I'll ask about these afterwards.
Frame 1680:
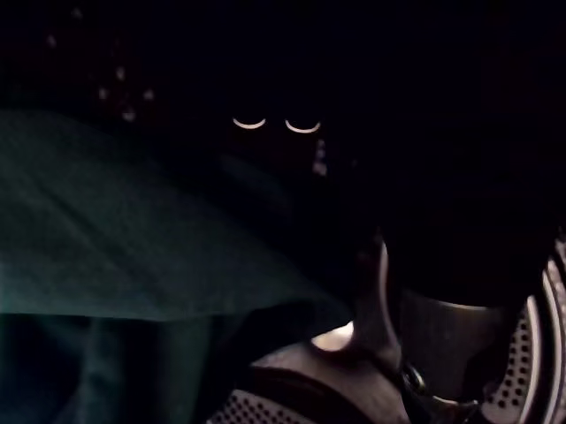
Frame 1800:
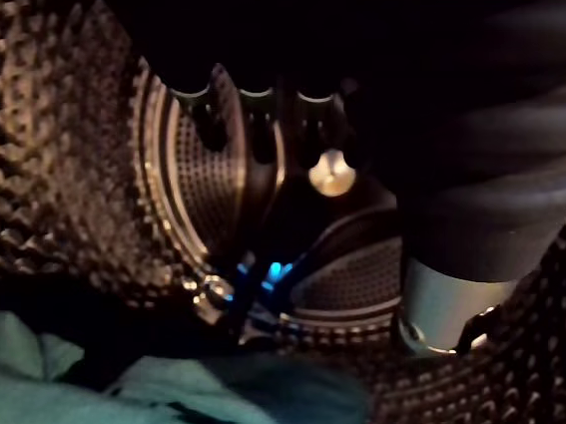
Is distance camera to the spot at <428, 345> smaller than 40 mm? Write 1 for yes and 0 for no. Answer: 0
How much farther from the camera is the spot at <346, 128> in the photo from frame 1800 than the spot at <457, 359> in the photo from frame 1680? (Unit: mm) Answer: 41
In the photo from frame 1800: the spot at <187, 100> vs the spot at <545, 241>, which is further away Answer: spot at <187, 100>
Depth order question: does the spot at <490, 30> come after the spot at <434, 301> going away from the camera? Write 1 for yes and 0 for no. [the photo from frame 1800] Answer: 0
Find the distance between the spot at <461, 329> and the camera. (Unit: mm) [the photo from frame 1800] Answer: 81
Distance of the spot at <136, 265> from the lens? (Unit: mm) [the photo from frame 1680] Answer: 84
